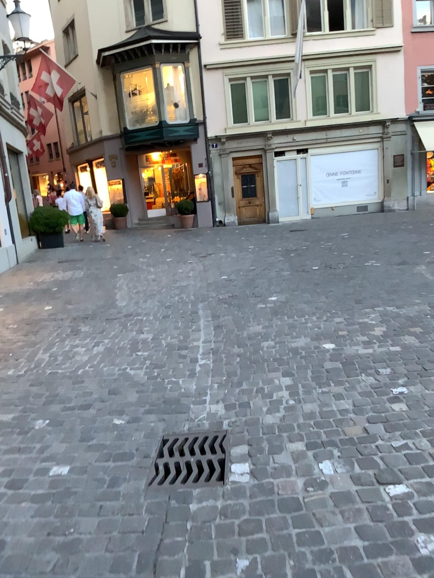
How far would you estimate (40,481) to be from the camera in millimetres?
2312

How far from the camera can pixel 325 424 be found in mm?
2621

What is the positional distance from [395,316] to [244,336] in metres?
1.35

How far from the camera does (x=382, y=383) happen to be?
3.02m

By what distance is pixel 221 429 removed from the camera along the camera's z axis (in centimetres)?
275

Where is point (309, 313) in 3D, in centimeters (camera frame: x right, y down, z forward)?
(91, 30, 470)

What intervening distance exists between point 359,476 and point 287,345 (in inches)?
72.8

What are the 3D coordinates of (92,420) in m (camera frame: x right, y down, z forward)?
(-0.75, 0.83, 2.92)

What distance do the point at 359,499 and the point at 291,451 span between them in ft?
1.54

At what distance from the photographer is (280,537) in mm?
1816

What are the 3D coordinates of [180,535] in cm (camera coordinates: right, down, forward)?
(-14, 99, 189)

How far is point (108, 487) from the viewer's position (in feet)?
7.35

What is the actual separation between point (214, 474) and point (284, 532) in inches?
21.4

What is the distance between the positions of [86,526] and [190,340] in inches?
94.4

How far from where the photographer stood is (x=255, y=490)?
2.13 meters

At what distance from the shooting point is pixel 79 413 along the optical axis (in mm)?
3020

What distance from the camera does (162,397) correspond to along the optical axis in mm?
3213
